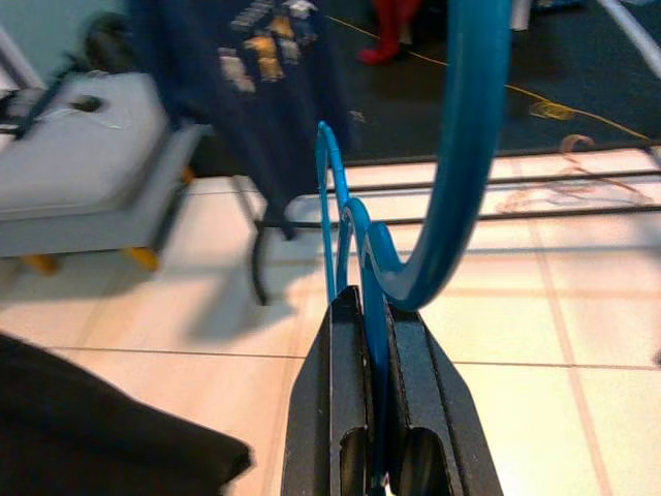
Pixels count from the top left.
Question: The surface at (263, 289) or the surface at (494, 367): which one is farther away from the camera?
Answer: The surface at (263, 289)

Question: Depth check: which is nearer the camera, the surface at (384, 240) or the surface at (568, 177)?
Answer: The surface at (384, 240)

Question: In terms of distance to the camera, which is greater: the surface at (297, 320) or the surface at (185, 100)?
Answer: The surface at (297, 320)

